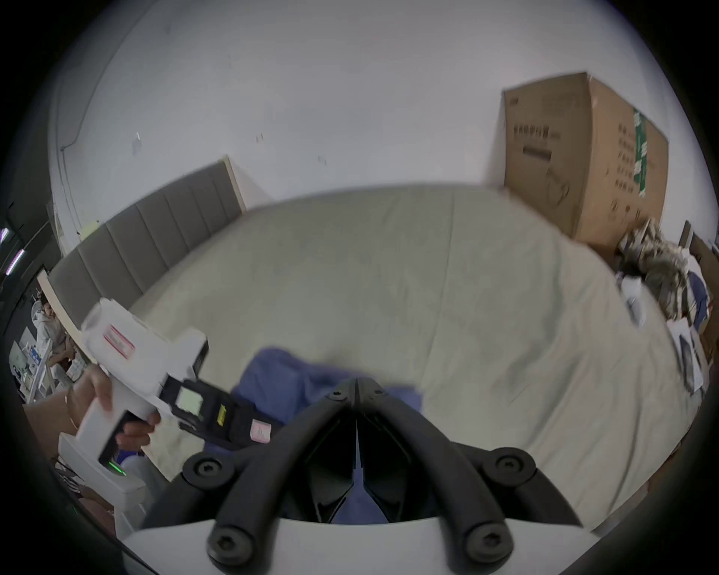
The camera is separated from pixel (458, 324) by 27.9 centimetres.
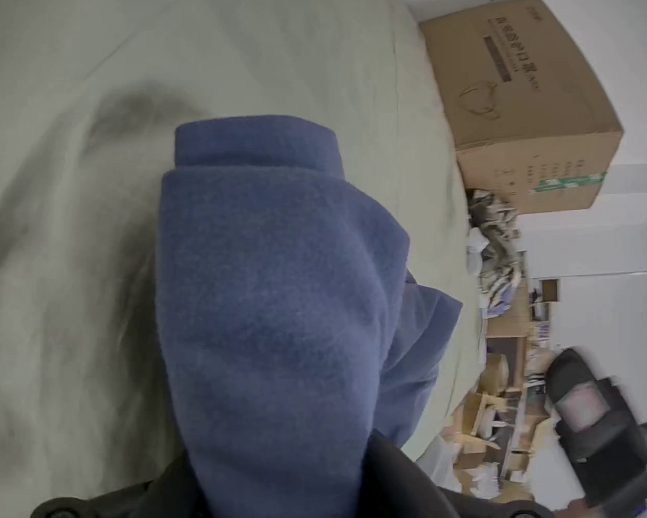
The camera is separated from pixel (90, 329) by 7.2 centimetres.
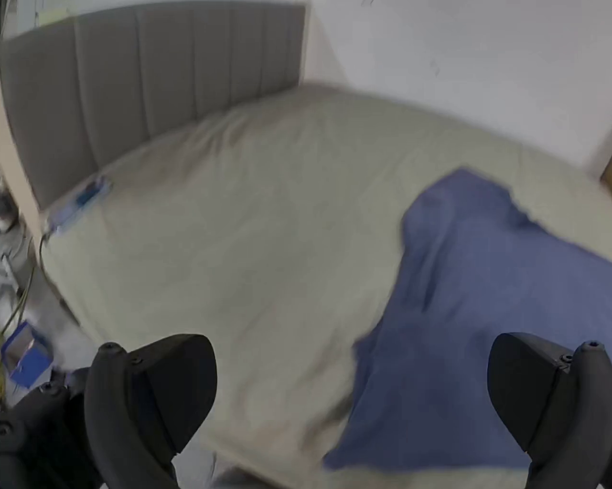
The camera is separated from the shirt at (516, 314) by 29.2 centimetres.
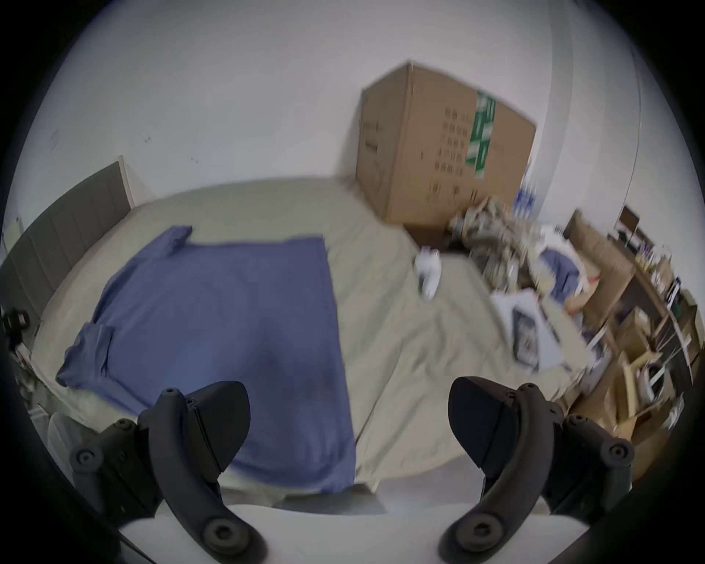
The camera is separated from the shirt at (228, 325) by 32.4 centimetres.
